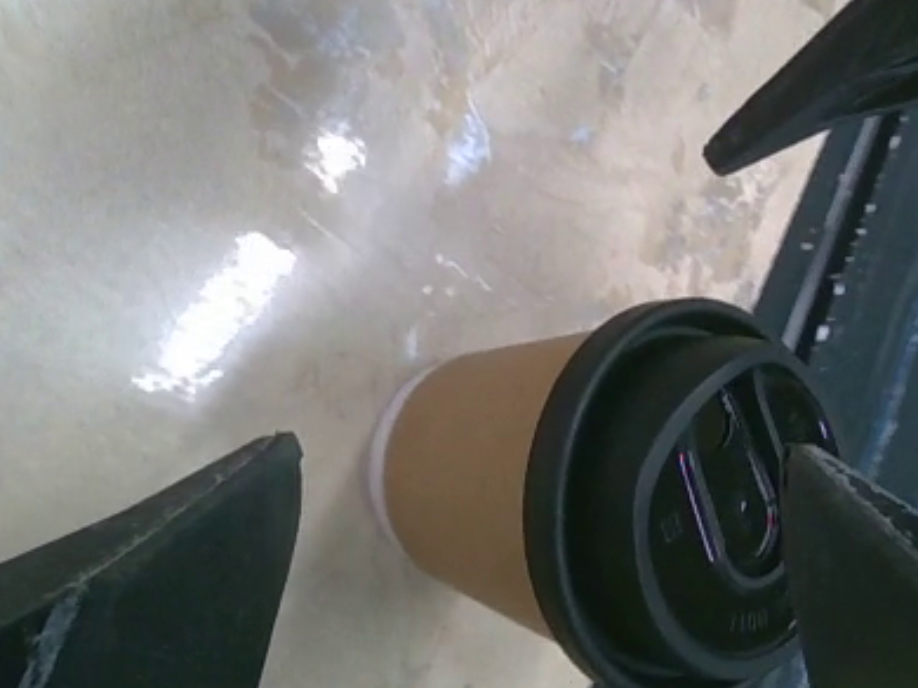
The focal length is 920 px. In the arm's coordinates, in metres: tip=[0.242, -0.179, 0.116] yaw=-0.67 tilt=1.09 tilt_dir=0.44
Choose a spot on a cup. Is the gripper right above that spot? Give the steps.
Cup: pixel (584, 481)
Going straight down, the gripper lands at: (263, 435)
Gap right in the image ~ 0.026 m
Gap up in the image ~ -0.007 m
Image right, in the arm's axes = (cos(yaw), sin(yaw)) = (cos(-0.67), sin(-0.67)) = (0.784, -0.621)
Image up, in the arm's axes = (-sin(yaw), cos(yaw)) = (0.621, 0.784)
Move = gap right * image right + gap up * image up = 0.026 * (0.784, -0.621) + (-0.007) * (0.621, 0.784) = (0.016, -0.022) m
New position = tip + move = (0.242, -0.179) + (0.016, -0.022) = (0.258, -0.201) m
Distance to move = sqrt(0.016**2 + (-0.022)**2) = 0.027 m
Lined up (within 0.02 m)? 0.027 >= 0.02, so no
